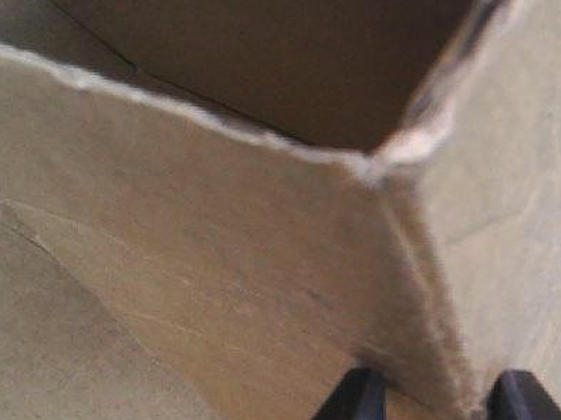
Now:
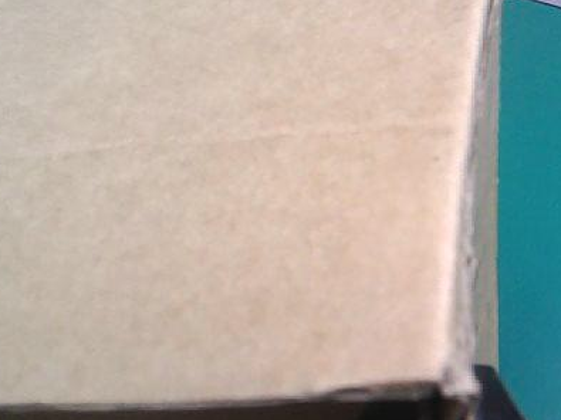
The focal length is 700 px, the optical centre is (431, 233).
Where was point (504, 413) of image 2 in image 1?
on the gripper
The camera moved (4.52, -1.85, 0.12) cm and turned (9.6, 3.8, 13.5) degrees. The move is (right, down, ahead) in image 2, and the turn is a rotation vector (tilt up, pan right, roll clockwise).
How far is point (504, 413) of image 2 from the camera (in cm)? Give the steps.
In image 1: it moves with the camera, so can't triangulate
Estimated depth ≈ 10.1 cm
